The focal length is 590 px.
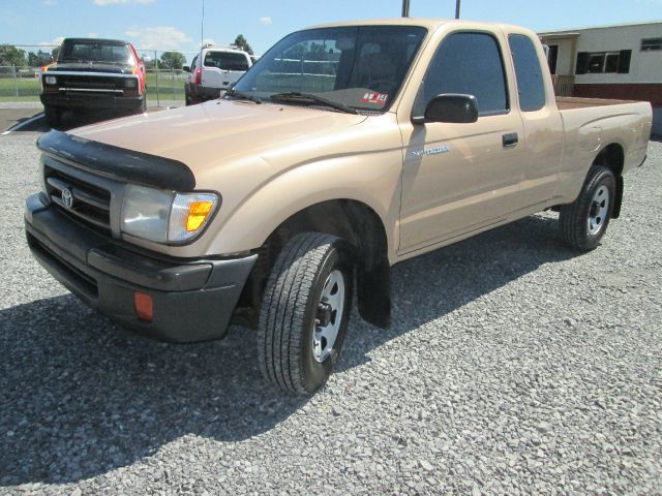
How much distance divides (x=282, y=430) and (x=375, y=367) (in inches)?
30.3

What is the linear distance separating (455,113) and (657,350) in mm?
1897

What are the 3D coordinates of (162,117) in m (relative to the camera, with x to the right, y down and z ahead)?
(-0.95, -0.74, 3.35)

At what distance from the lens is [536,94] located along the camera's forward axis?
14.4 ft

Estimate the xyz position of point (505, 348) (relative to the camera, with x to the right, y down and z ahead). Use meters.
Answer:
(1.04, 0.60, 3.53)

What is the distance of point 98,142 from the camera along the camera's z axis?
9.27 ft

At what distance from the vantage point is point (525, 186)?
4.27 metres

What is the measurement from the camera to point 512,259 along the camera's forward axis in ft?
17.1

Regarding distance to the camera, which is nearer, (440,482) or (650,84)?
(440,482)

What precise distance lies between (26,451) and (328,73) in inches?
102

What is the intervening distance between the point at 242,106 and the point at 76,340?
5.49 ft

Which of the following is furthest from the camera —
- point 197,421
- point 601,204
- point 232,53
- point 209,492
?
point 232,53

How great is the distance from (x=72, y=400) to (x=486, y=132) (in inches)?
111

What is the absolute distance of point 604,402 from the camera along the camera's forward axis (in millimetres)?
2979

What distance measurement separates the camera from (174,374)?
3.11 metres

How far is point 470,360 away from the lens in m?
3.38

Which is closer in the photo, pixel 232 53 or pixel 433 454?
pixel 433 454

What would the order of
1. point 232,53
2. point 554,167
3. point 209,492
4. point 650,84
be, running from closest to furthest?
point 209,492
point 554,167
point 232,53
point 650,84

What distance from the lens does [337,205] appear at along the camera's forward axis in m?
3.09

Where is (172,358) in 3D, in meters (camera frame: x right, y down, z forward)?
(-0.88, 0.61, 3.27)

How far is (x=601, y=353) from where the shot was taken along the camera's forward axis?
3.49m

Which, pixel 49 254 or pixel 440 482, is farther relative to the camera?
pixel 49 254

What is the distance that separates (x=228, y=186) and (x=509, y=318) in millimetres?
2342
